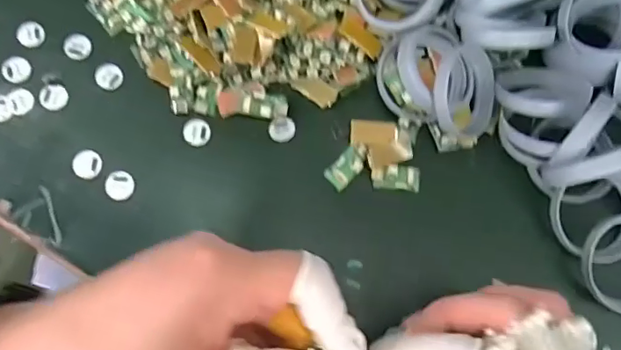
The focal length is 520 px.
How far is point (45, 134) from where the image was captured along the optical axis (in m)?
0.337

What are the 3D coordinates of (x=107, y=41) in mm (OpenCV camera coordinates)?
(-141, -92, 360)

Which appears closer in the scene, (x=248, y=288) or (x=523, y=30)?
(x=248, y=288)

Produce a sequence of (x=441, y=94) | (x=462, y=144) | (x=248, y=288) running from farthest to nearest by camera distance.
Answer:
(x=462, y=144)
(x=441, y=94)
(x=248, y=288)

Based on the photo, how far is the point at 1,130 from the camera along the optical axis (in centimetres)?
33.5

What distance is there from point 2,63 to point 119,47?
7.6 cm

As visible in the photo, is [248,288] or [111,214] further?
[111,214]

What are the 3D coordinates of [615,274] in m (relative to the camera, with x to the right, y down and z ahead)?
(0.194, 0.063, 0.335)

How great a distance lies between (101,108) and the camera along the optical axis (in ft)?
1.133

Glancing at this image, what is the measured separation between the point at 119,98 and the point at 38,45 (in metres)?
0.072

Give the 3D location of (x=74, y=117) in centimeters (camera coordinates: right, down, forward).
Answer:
(-15.5, -3.8, 34.3)

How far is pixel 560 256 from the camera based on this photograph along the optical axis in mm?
351

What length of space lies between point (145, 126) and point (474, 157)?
0.724ft

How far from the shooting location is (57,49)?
0.356 m

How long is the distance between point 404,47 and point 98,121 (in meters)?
0.204

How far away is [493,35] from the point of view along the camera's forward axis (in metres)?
0.336

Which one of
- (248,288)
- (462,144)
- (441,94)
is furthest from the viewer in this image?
(462,144)

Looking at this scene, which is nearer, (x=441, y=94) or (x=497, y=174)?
(x=441, y=94)

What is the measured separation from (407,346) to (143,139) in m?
0.210

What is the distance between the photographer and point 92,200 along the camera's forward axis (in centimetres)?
32.5

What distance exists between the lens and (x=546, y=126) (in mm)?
352

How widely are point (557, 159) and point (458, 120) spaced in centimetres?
6.5

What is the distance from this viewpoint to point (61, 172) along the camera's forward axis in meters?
0.328
